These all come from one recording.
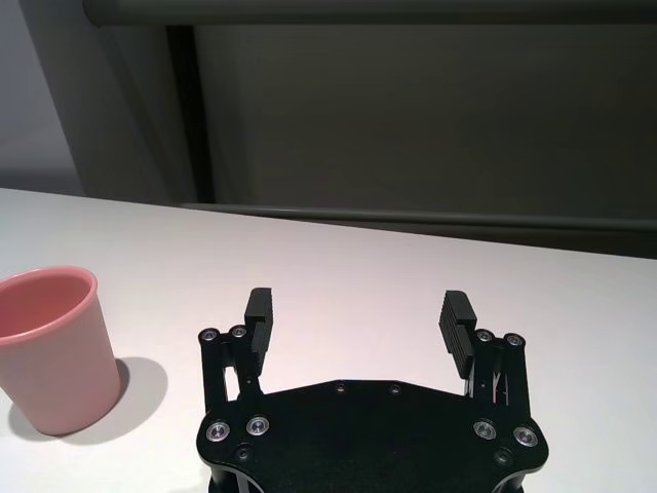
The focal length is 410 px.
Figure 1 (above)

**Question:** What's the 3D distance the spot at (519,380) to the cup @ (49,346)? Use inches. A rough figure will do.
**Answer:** 9 inches.

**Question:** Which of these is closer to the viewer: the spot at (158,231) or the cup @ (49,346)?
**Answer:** The cup @ (49,346).

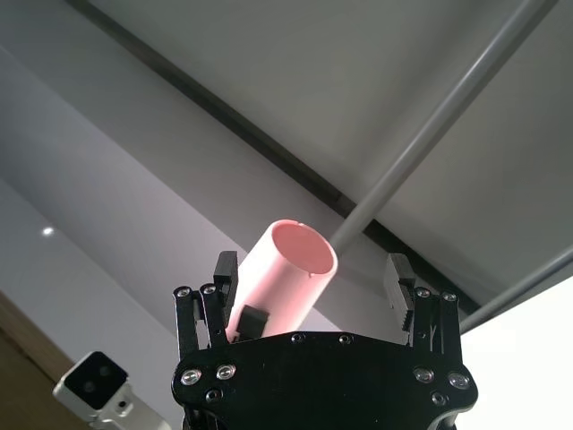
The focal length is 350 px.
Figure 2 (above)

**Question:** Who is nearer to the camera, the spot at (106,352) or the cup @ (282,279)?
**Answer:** The cup @ (282,279).

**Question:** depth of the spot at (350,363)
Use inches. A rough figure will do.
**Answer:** 4 inches.

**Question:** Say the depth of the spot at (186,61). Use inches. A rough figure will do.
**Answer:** 45 inches.

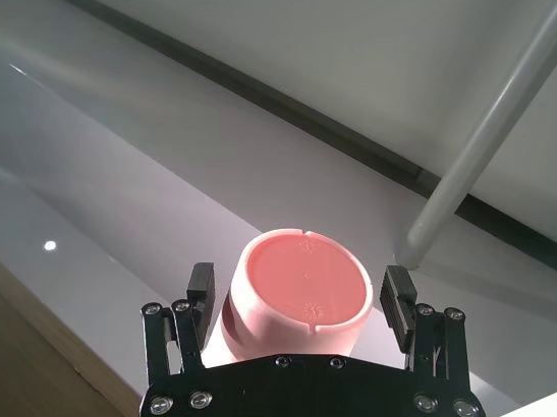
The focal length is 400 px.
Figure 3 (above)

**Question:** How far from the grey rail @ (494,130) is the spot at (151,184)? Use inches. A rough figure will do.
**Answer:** 27 inches.

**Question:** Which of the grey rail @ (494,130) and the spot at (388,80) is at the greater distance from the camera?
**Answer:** The spot at (388,80).

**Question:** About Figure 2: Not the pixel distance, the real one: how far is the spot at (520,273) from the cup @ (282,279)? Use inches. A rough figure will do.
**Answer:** 36 inches.

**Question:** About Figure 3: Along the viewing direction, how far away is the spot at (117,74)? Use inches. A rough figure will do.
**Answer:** 44 inches.

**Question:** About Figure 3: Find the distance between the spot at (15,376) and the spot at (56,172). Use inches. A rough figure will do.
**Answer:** 24 inches.

